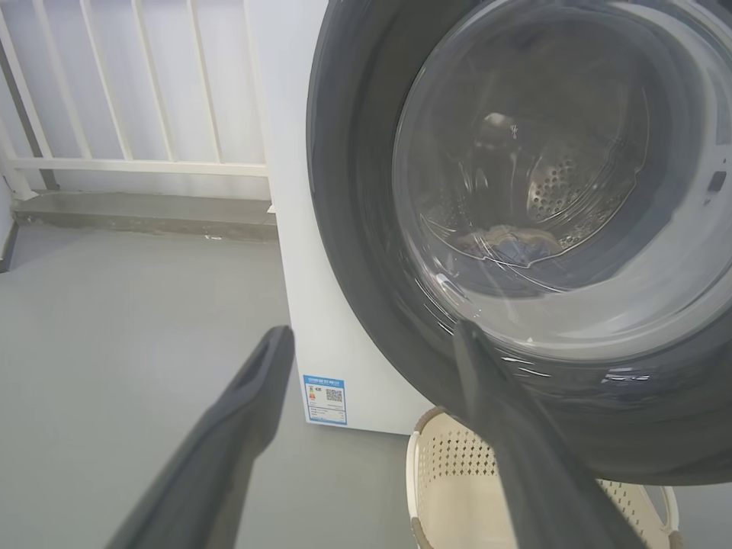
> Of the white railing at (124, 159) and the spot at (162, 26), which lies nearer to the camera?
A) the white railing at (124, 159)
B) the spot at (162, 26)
B
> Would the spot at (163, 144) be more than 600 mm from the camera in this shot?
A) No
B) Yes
B
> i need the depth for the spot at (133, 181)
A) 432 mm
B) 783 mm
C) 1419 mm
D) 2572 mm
C
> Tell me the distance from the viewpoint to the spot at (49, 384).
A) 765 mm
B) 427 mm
A
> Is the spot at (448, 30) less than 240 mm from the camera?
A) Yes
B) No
B
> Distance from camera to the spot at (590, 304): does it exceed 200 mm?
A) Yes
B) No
A
